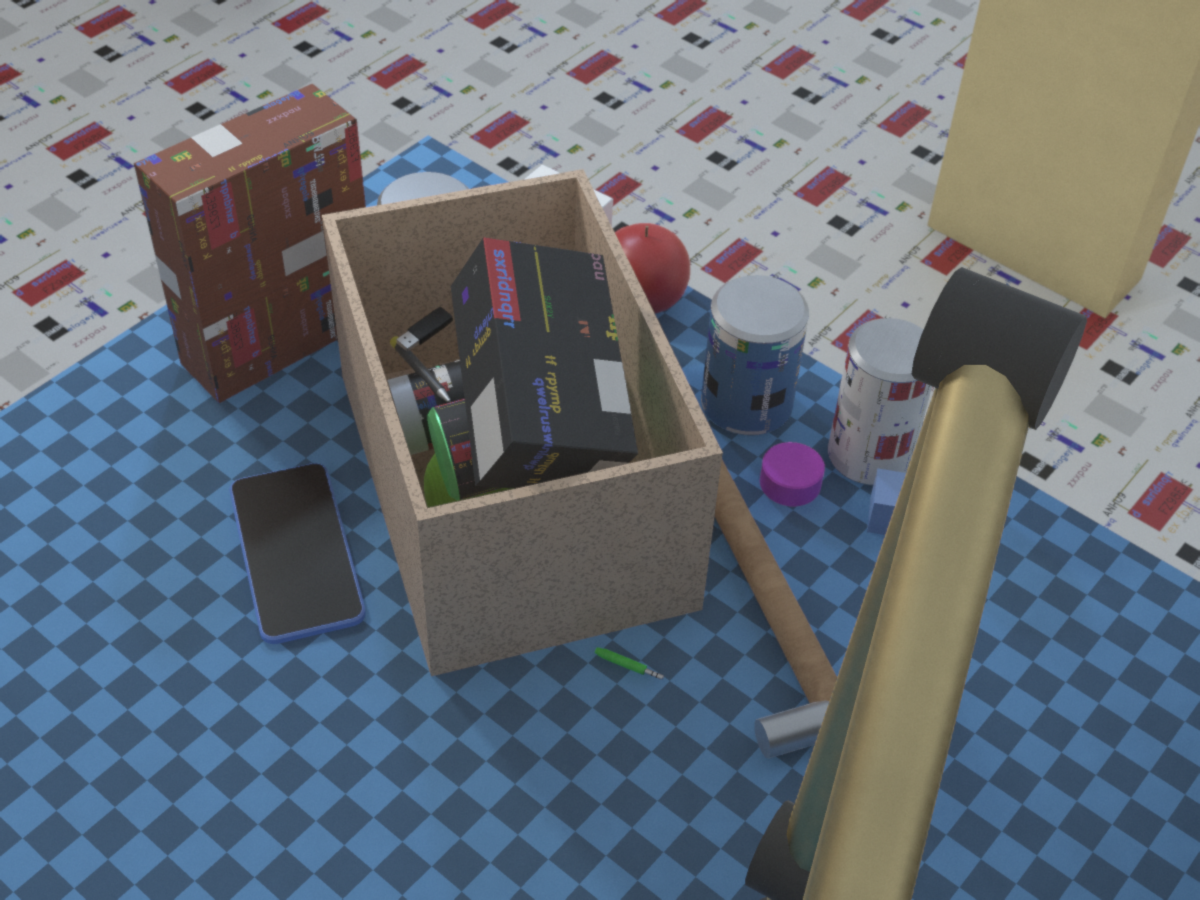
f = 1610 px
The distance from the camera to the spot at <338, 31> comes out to 10.2 ft.
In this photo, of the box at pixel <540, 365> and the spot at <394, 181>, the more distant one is the spot at <394, 181>.
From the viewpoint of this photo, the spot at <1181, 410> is 8.2 ft away.
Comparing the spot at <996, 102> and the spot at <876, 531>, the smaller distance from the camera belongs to the spot at <876, 531>.
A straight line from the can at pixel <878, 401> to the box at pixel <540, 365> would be 0.9 ft long.
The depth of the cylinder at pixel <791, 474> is 4.0 ft.
